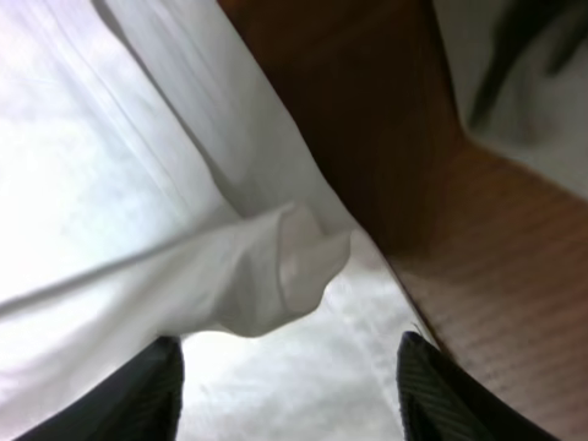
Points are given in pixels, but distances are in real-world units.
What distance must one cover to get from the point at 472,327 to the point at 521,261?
0.079 ft

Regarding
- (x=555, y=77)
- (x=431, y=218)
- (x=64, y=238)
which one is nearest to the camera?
(x=555, y=77)

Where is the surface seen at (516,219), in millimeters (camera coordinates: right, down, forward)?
(62, 0, 111)

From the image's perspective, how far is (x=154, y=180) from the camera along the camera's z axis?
0.419 feet

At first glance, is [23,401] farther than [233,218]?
Yes

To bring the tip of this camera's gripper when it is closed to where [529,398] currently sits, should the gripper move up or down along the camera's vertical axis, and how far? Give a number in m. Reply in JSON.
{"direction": "down", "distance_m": 0.020}

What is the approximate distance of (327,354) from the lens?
12.7 centimetres

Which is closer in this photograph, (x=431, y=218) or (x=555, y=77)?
(x=555, y=77)

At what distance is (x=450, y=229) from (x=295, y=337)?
58 millimetres

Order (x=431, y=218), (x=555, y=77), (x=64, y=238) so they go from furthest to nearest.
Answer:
1. (x=64, y=238)
2. (x=431, y=218)
3. (x=555, y=77)

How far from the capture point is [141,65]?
121mm

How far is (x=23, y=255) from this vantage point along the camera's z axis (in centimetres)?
14.2

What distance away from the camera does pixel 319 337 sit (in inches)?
4.99

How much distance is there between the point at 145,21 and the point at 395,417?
0.480ft

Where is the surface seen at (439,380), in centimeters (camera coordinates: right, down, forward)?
(2.7, 3.0, 7.5)

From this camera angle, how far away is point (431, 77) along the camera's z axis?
0.108 metres

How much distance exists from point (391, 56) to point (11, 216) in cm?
13.9

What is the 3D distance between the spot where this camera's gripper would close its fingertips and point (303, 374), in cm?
4.0

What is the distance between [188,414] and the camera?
0.469ft

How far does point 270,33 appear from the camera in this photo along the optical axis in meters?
0.113

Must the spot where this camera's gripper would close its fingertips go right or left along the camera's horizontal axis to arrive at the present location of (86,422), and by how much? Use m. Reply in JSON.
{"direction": "left", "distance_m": 0.029}

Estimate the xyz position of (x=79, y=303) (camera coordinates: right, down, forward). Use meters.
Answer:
(-0.076, 0.029, 0.139)

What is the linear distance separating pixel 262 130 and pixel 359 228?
0.041 metres

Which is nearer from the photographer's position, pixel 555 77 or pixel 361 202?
pixel 555 77

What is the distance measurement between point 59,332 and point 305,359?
90 millimetres

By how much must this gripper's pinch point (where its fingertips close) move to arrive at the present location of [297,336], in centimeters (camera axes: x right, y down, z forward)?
(0.2, 0.3, 3.3)

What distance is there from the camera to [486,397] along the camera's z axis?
70mm
